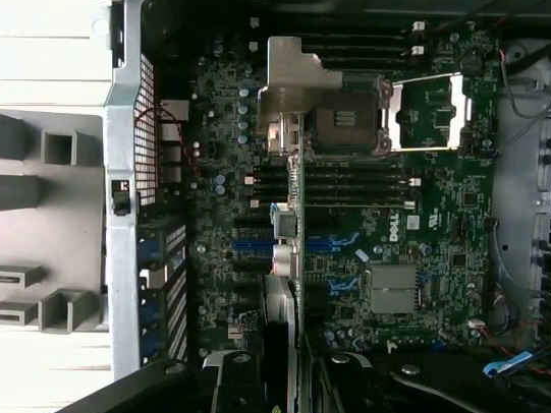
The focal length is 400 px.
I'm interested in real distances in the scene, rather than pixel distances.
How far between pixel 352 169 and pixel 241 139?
10.5 centimetres

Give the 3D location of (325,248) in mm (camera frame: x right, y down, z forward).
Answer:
(46, 39, 374)

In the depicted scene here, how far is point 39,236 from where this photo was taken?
37.6 centimetres

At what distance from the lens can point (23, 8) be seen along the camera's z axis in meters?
0.366

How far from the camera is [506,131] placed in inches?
15.22

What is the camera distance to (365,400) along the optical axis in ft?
0.283

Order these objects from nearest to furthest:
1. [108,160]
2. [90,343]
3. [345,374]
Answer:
[345,374], [108,160], [90,343]

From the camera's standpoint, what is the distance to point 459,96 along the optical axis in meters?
0.325

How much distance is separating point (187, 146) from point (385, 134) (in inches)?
7.02

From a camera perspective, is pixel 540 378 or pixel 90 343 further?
pixel 90 343

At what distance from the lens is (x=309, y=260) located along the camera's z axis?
378mm

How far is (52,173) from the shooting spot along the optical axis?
373mm

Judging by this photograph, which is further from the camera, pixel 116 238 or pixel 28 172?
pixel 28 172

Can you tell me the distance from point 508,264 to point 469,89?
177mm

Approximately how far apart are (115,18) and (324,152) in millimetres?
205

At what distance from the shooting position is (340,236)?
1.237 ft

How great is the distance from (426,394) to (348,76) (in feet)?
1.041

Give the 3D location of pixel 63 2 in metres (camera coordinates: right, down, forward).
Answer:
(-0.198, -0.191, 0.367)

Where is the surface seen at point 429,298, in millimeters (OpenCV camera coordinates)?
(147, 88, 387)

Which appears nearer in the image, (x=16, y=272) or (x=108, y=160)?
(x=108, y=160)

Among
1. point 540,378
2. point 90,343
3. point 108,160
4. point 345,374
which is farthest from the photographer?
point 90,343

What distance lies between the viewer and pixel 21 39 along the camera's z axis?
36.8 centimetres

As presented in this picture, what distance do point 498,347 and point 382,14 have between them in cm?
33.0
